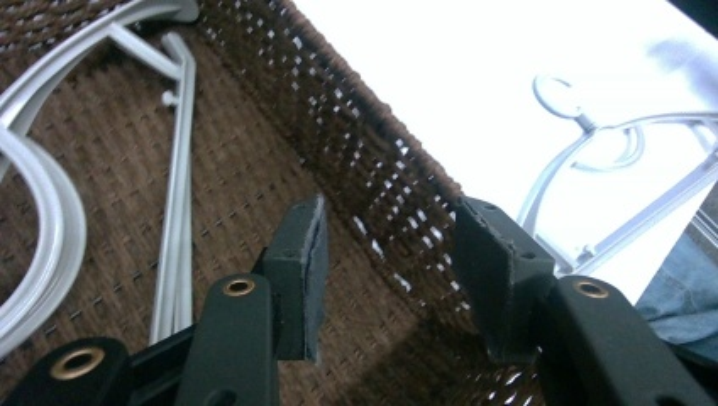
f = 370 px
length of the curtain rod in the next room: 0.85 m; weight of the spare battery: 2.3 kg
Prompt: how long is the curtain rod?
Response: the curtain rod is 0.85 m long.

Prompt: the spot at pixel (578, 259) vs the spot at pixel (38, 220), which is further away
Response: spot at pixel (578, 259)

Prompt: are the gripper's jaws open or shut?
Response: open

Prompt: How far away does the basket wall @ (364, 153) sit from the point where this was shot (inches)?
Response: 8.2

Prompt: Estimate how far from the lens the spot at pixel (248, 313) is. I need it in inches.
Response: 2.4

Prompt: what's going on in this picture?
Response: a dark two-fingered gripper is held open over the edge of a brown woven basket, with pale plastic hangers inside it and on a white surface beside it.

